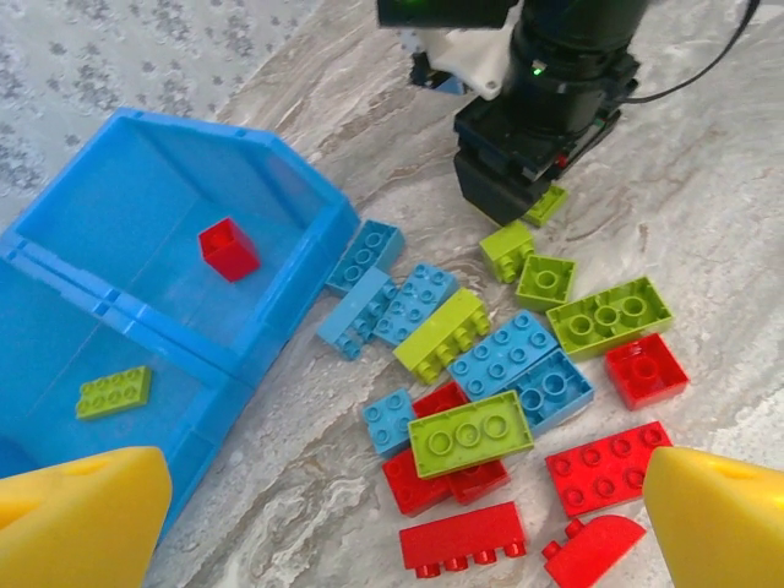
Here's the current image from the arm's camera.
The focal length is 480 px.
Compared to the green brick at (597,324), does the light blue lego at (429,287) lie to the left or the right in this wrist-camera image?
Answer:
left
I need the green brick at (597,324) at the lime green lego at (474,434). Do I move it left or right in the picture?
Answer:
left
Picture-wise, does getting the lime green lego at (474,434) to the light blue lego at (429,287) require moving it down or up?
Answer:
up
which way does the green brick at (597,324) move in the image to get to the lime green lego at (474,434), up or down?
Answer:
down
